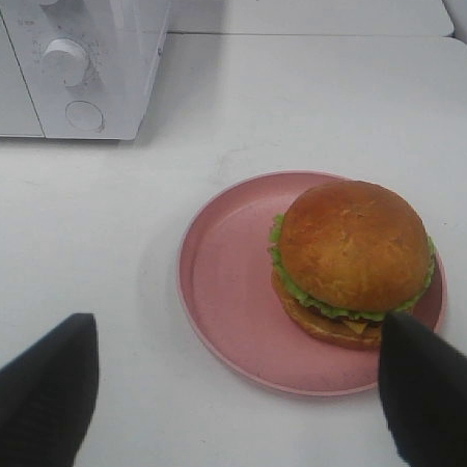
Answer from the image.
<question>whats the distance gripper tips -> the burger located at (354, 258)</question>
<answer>About 21.9 cm</answer>
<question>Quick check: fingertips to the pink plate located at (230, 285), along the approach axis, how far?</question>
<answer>About 27.1 cm</answer>
